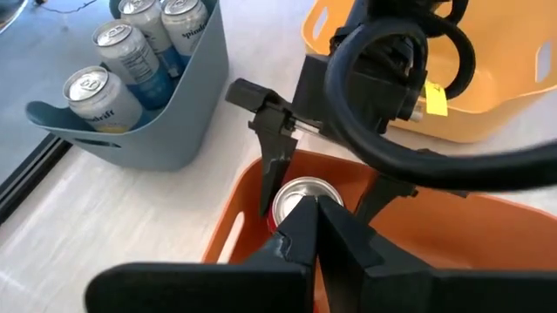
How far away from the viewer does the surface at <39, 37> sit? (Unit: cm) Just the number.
211.8
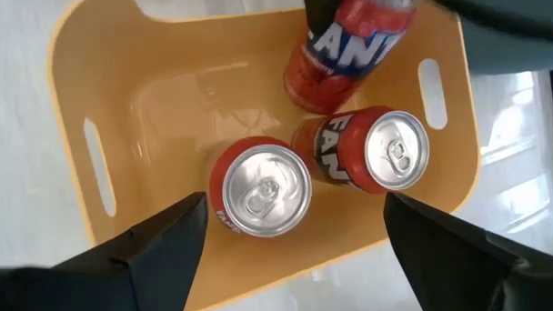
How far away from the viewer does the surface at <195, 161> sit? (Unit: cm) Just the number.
28.5
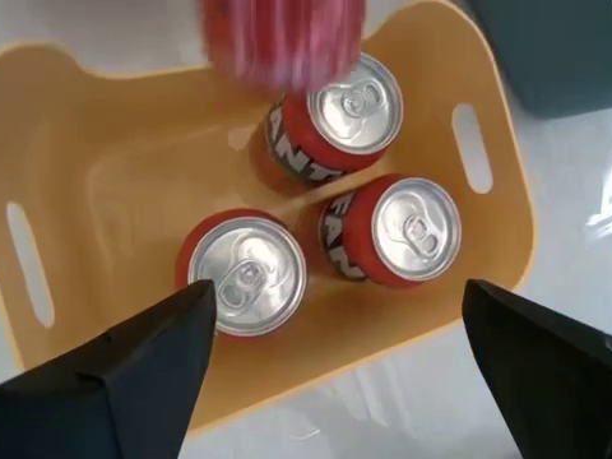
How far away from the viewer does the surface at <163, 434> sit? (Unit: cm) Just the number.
7.5
